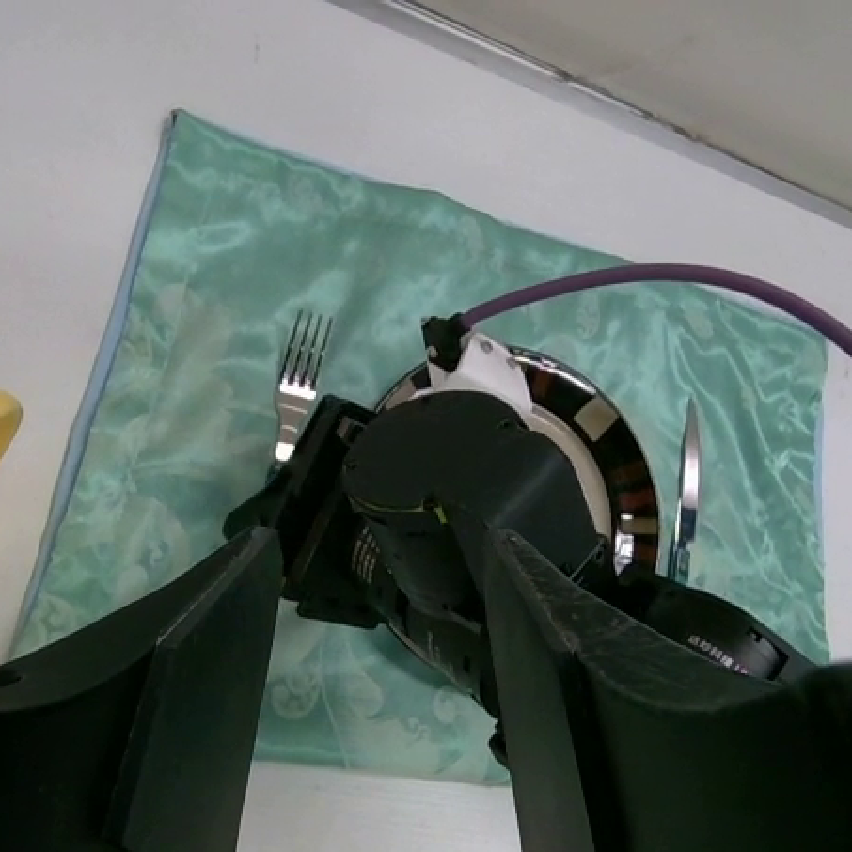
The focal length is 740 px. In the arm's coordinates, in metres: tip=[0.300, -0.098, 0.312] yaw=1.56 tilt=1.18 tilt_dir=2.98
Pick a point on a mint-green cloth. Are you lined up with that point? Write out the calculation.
Mint-green cloth: pixel (256, 234)
Going straight down, the gripper lands at: (222, 621)
Gap right in the image ≈ 0.005 m
Gap up in the image ≈ 0.244 m
Image right, in the arm's axes = (cos(yaw), sin(yaw)) = (cos(1.56), sin(1.56)) = (0.011, 1.000)
Image up, in the arm's axes = (-sin(yaw), cos(yaw)) = (-1.000, 0.011)
Move = gap right × image right + gap up × image up = 0.005 × (0.011, 1.000) + 0.244 × (-1.000, 0.011) = (-0.244, 0.008) m
Target = tip + move = (0.300, -0.098) + (-0.244, 0.008) = (0.056, -0.090) m
Distance to move = √((-0.244)² + 0.008²) = 0.244 m
Lined up (within 0.02 m)? 0.244 ≥ 0.02, so no
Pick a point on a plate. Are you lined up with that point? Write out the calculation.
Plate: pixel (574, 412)
Going straight down, the gripper lands at: (222, 621)
Gap right in the image ≈ 0.229 m
Gap up in the image ≈ 0.143 m
Image right, in the arm's axes = (cos(yaw), sin(yaw)) = (cos(1.56), sin(1.56)) = (0.011, 1.000)
Image up, in the arm's axes = (-sin(yaw), cos(yaw)) = (-1.000, 0.011)
Move = gap right × image right + gap up × image up = 0.229 × (0.011, 1.000) + 0.143 × (-1.000, 0.011) = (-0.140, 0.231) m
Target = tip + move = (0.300, -0.098) + (-0.140, 0.231) = (0.160, 0.133) m
Distance to move = √((-0.140)² + 0.231²) = 0.270 m
Lined up (within 0.02 m)? 0.270 ≥ 0.02, so no
